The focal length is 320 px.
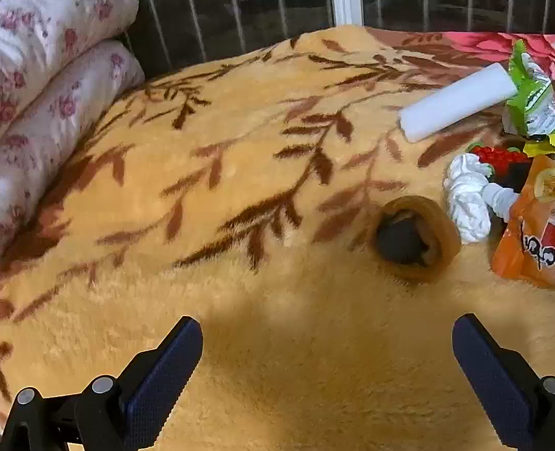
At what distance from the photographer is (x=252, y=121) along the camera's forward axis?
35.0 cm

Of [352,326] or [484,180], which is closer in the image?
[352,326]

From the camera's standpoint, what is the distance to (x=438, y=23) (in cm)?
55.9

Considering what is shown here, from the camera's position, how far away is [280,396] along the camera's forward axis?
0.135 metres

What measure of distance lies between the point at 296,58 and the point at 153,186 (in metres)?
0.325

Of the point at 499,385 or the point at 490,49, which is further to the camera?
the point at 490,49

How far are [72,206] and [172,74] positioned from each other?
0.353m

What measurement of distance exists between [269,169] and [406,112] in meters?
0.139

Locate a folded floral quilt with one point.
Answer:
[3,126]

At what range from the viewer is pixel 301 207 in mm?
246

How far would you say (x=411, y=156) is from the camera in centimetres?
26.6

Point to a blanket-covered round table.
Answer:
(276, 414)

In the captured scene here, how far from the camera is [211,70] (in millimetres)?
529

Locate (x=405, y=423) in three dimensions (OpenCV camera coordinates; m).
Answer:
(0.053, 0.088, 0.111)

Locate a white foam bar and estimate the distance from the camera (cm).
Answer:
(456, 108), 23.8 cm

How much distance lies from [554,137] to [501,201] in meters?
0.116

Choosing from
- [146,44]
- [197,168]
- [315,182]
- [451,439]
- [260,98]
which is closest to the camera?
[451,439]

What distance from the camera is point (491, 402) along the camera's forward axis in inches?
2.52

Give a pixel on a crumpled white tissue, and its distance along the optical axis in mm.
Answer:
(469,203), 178 mm

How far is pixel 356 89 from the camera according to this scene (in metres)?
0.368

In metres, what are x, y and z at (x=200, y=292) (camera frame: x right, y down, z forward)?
(-0.050, 0.042, 0.194)
